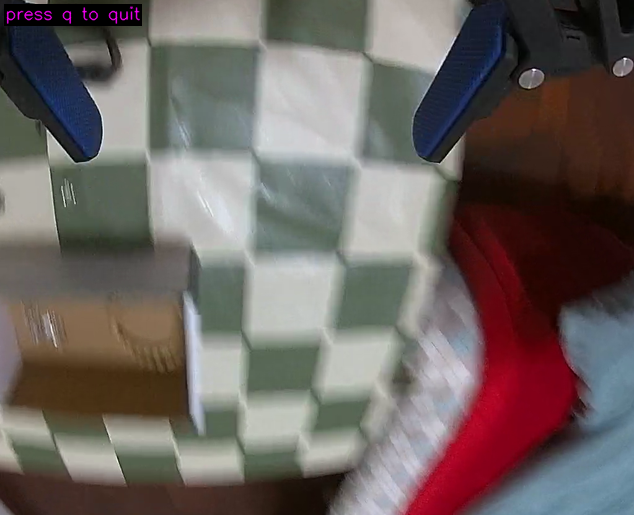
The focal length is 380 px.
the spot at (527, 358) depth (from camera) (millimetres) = 395
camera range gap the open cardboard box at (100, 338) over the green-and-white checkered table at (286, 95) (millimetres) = 42
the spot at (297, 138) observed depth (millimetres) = 263
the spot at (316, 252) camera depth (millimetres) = 309
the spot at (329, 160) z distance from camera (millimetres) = 276
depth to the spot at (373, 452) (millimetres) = 526
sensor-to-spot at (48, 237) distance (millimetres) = 240
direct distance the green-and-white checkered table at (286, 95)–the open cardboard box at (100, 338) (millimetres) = 254
